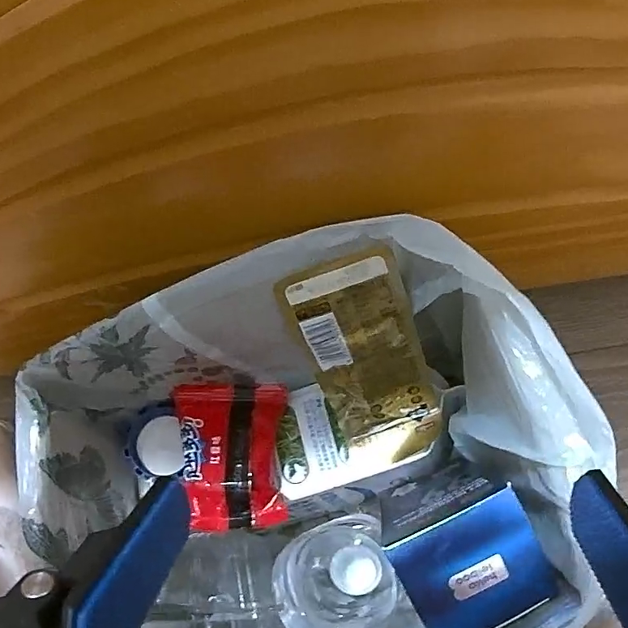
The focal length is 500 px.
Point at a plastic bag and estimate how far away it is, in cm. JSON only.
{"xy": [514, 369], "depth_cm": 19.2}
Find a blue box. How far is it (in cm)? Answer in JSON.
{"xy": [478, 571], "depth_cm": 18.6}
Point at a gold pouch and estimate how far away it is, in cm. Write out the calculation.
Pixel: (365, 352)
Edges: (315, 376), (420, 341)
Size in the image = √((420 − 315)² + (376 − 341)²) = 111 px
Actual size ≈ 5.7 cm
Distance = focal length × actual size ÷ size in the image = 500 × 5.7 ÷ 111 = 25.7 cm
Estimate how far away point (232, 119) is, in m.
0.154
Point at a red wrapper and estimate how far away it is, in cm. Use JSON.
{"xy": [231, 462], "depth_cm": 26.6}
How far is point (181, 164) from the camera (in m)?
0.170
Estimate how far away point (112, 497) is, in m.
0.269
